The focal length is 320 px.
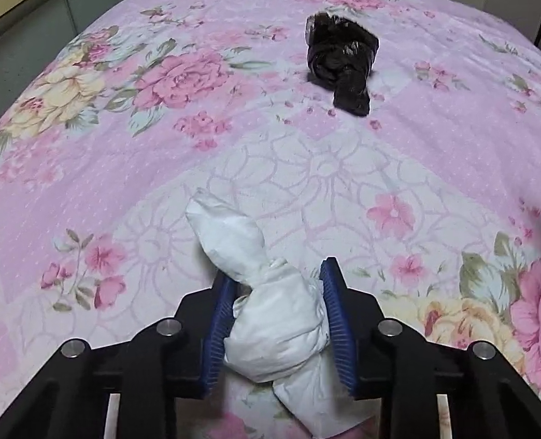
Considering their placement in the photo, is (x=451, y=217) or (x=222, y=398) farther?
(x=451, y=217)

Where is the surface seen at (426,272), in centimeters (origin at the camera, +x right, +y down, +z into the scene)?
(6.8, 2.4, 12.8)

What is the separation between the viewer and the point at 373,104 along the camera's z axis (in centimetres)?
19.8

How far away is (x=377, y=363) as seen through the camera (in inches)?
2.77

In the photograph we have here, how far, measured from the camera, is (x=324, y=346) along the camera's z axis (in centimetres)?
9.8

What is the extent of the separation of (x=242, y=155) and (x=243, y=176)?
16mm

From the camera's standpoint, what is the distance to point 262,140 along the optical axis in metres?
0.18

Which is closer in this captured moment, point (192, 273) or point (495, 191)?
point (192, 273)

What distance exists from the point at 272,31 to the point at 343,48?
115 millimetres

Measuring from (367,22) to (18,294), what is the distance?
0.38 m

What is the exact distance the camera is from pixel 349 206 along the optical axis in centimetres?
15.0

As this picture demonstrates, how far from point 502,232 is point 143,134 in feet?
0.71

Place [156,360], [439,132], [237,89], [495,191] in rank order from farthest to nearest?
[237,89], [439,132], [495,191], [156,360]

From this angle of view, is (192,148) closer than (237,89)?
Yes

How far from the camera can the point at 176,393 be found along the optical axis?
67 millimetres

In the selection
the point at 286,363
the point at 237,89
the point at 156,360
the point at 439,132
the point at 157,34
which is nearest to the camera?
the point at 156,360

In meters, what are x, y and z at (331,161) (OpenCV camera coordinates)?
(0.033, -0.031, 0.167)

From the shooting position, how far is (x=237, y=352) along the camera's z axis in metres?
0.09

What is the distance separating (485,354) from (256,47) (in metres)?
0.27

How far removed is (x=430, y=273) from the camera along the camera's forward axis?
0.419ft

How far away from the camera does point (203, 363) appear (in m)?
0.07

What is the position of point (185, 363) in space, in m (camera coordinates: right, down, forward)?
(-0.021, 0.036, 0.071)

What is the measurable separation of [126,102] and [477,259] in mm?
242
